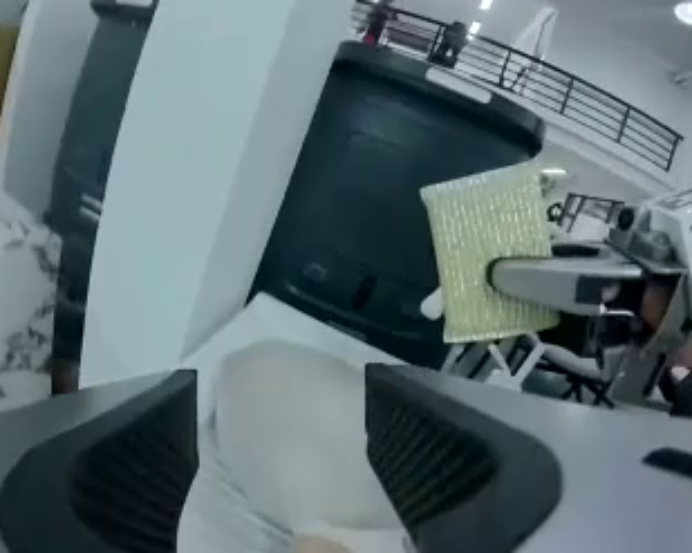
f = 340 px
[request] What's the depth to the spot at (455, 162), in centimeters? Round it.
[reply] Around 66cm.
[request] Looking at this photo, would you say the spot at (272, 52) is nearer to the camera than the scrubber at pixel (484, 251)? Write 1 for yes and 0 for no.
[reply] 0
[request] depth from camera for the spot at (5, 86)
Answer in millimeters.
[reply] It's roughly 677mm from the lens.
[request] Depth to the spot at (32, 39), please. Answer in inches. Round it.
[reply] 23in.
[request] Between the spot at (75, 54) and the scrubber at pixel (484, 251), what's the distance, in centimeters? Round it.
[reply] About 132cm, straight-line.
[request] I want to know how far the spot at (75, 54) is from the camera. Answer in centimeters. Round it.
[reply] 74cm or so.
